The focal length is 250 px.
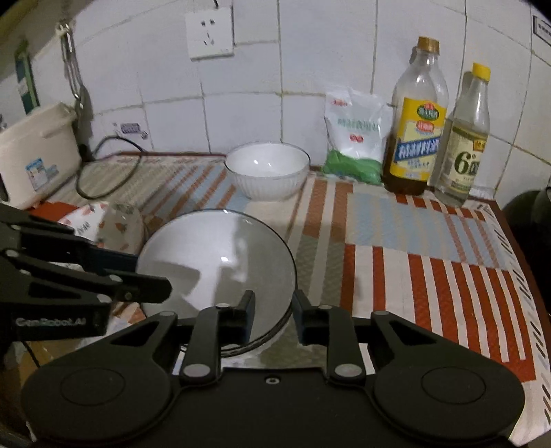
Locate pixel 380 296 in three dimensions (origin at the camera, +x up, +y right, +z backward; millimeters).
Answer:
(-60, 113, -246)

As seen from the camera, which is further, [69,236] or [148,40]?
[148,40]

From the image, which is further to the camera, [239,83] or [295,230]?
[239,83]

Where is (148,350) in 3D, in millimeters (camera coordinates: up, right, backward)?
(-31, -34, -61)

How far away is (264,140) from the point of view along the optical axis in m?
0.460

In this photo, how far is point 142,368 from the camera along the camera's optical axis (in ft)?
0.172

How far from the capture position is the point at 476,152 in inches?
11.27

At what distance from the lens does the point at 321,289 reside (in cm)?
25.7

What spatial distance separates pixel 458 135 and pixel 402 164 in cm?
11.2

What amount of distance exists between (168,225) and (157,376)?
0.143m

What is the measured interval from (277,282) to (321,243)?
14.8 cm

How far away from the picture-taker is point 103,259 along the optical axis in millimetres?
153

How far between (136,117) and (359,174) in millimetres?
488

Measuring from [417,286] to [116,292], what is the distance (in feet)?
0.927

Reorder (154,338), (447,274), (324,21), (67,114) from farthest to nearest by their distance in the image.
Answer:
(67,114) > (324,21) > (447,274) > (154,338)

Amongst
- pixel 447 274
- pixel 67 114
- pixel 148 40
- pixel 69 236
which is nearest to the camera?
pixel 69 236

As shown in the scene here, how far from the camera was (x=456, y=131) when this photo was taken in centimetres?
29.6

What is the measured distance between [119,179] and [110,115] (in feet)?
0.641

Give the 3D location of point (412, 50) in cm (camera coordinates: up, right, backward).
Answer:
(29.3, 22.0, -27.4)

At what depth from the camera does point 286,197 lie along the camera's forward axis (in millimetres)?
376

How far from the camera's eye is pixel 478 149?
282 millimetres

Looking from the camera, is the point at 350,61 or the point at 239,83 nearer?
the point at 350,61

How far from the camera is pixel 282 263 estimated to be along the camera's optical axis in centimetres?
17.5
